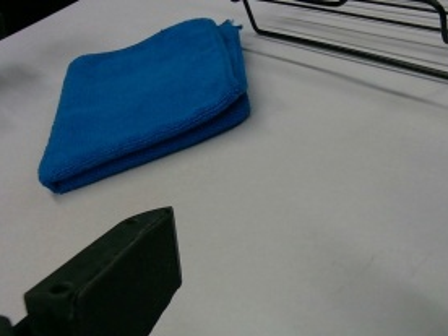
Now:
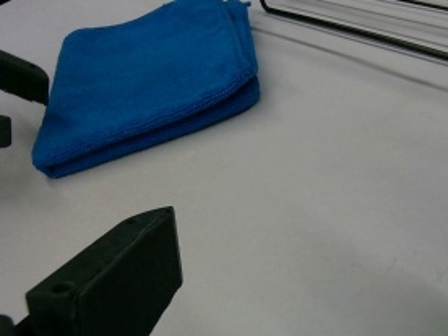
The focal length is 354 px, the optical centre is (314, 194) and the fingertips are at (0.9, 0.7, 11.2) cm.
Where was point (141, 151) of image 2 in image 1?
[140, 166]
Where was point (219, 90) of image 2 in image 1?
[212, 106]
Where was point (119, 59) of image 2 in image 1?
[119, 81]
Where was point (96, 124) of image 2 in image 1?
[98, 141]
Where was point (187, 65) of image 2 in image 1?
[182, 85]
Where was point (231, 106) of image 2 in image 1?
[223, 121]
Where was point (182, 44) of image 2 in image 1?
[178, 66]
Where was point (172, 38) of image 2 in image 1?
[169, 60]
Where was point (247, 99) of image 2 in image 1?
[238, 115]
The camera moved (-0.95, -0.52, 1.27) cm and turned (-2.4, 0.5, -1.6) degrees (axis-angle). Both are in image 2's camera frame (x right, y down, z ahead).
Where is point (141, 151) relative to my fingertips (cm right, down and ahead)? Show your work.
Same point in image 1: (140, 166)
Lens distortion: small
Without the rotation = (140, 166) rotated by (2.4, -0.5, 1.6) degrees = (136, 146)
Disparity in x = 136 - 141 = -5 px, too small to triangulate
Depth by eye ≈ 22.3 cm
Right of the camera = (x - centre x) * depth / focal length = (141 - 314) * 22.3 / 354 = -10.9 cm
Down from the camera = (y - centre y) * depth / focal length = (151 - 194) * 22.3 / 354 = -2.7 cm
From the fingertips = (right, down, depth) - fingertips = (-10.9, -2.7, 22.3) - (0.9, 0.7, 11.2) = (-11.8, -3.4, 11.1) cm
If I closed now, would that point be between the fingertips? no
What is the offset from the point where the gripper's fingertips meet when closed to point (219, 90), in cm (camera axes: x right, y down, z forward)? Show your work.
Same point in image 1: (212, 106)
Lens distortion: small
Without the rotation = (212, 106) rotated by (2.4, -0.5, 1.6) degrees = (210, 87)
Disparity in x = 210 - 219 = -9 px, too small to triangulate
Depth by eye ≈ 21.5 cm
Right of the camera = (x - centre x) * depth / focal length = (219 - 314) * 21.5 / 354 = -5.8 cm
Down from the camera = (y - centre y) * depth / focal length = (90 - 194) * 21.5 / 354 = -6.3 cm
From the fingertips = (right, down, depth) - fingertips = (-5.8, -6.3, 21.5) - (0.9, 0.7, 11.2) = (-6.7, -7.0, 10.3) cm
If I closed now, would that point be between the fingertips? no
